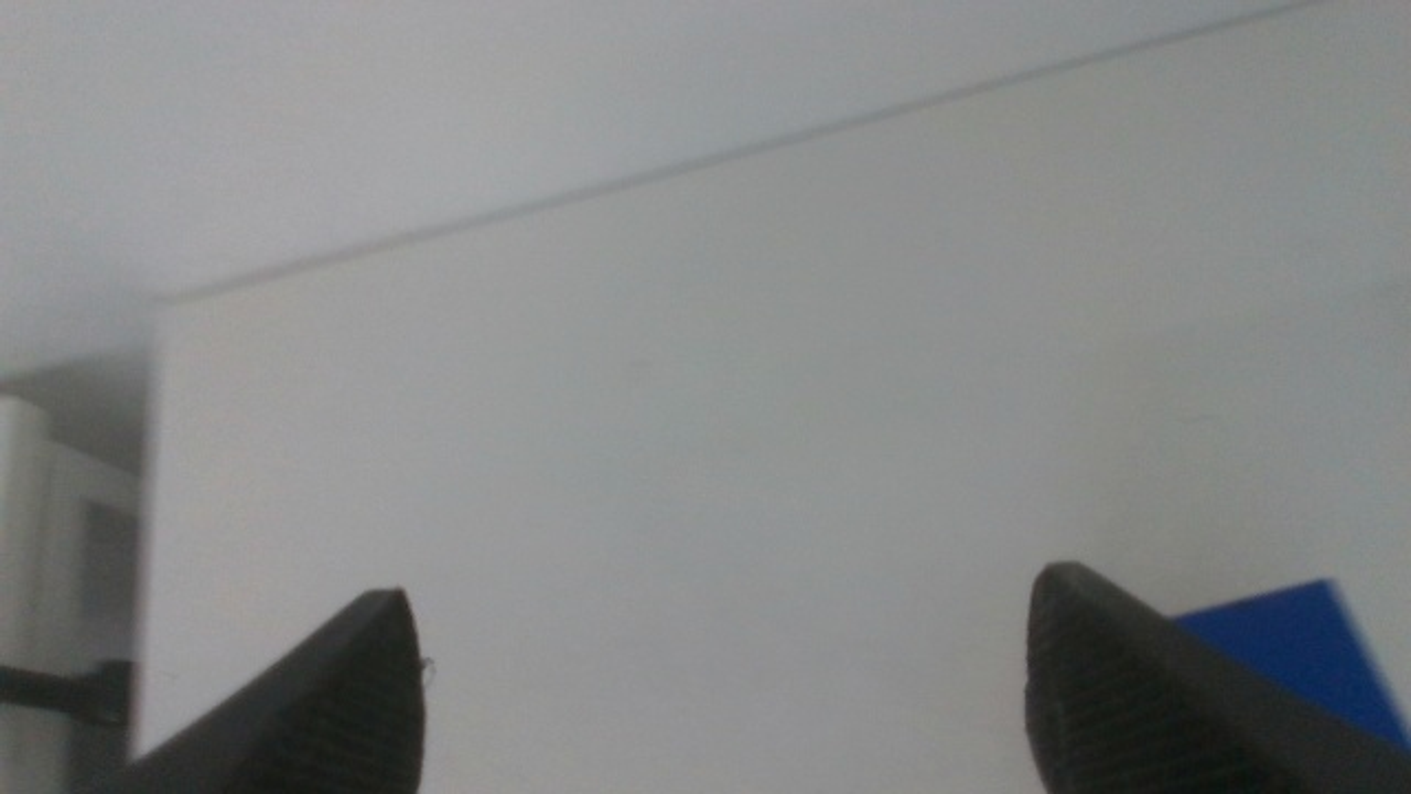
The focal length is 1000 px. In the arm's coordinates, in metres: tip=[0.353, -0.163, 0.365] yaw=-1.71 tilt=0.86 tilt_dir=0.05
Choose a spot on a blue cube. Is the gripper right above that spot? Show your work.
Blue cube: at (1293, 649)
Where the gripper would land: below the image
Gap right in the image ≈ 0.116 m
Gap up in the image ≈ 0.028 m
Image right, in the arm's axes = (cos(yaw), sin(yaw)) = (cos(-1.71), sin(-1.71)) = (-0.139, -0.990)
Image up, in the arm's axes = (-sin(yaw), cos(yaw)) = (0.990, -0.139)
Move = gap right · image right + gap up · image up = 0.116 · (-0.139, -0.990) + 0.028 · (0.990, -0.139) = (0.012, -0.119) m
New position = tip + move = (0.353, -0.163) + (0.012, -0.119) = (0.365, -0.282) m
Length of the move = √(0.012² + (-0.119)²) = 0.120 m
Lined up (within 0.02 m)? 0.120 ≥ 0.02, so no
